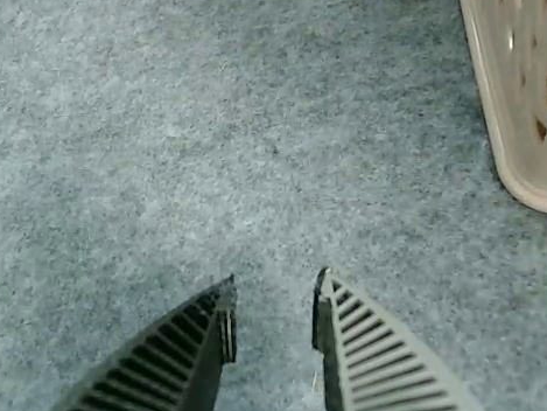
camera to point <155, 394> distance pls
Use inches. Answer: I'd estimate 3.6 inches.
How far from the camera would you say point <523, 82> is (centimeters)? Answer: I'd estimate 14.6 centimeters.
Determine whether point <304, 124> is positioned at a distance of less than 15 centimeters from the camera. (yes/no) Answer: no
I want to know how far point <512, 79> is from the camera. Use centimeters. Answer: Approximately 15.6 centimeters.
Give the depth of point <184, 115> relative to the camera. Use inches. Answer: That's 8.1 inches.
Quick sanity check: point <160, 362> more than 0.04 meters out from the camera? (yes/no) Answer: yes
